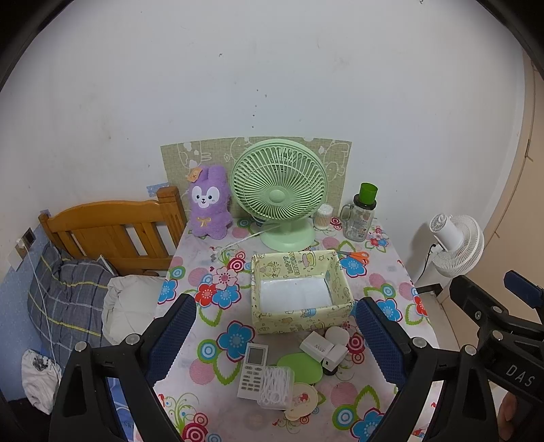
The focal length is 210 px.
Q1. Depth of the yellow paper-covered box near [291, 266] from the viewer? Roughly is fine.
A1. Approximately 49 cm.

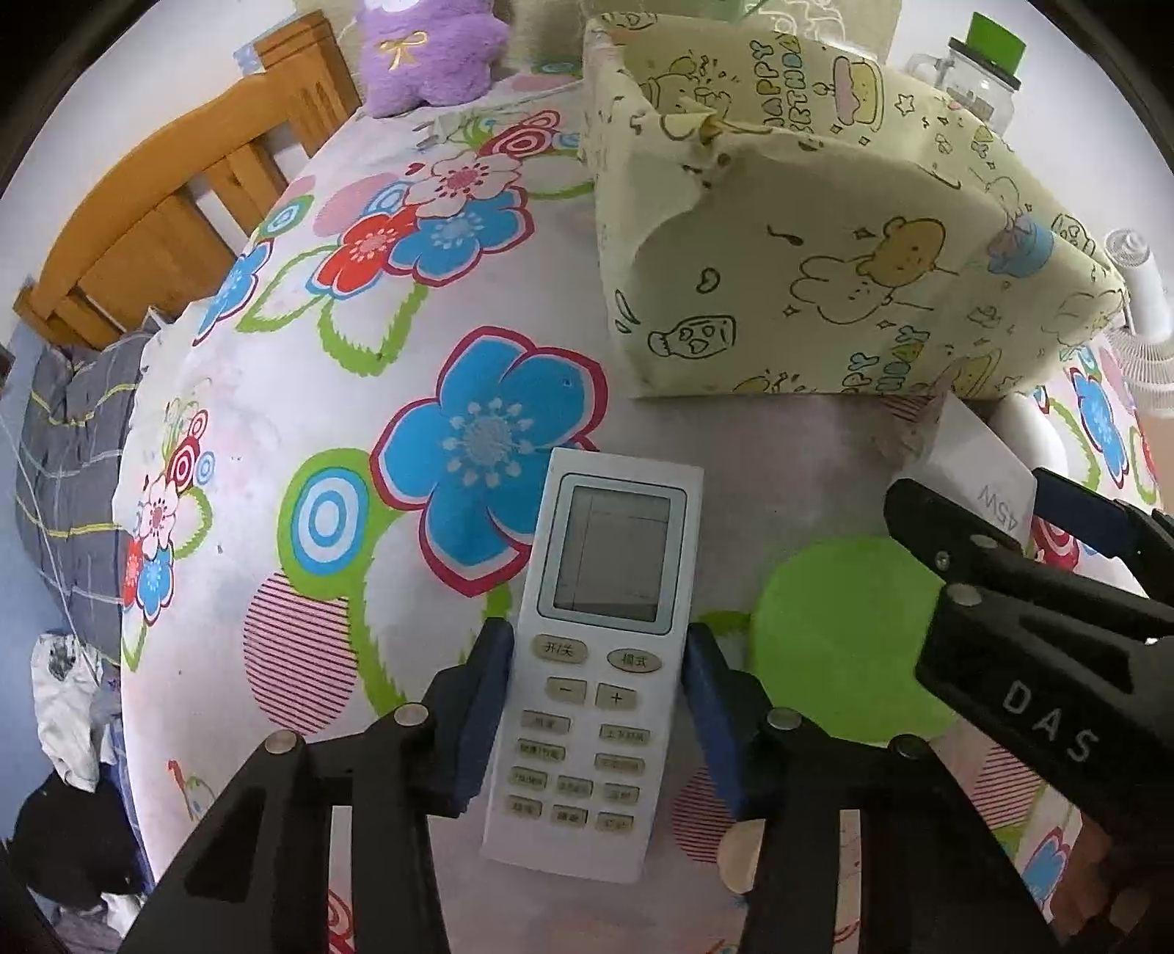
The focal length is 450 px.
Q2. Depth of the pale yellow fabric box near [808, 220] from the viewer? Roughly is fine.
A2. Approximately 7 cm.

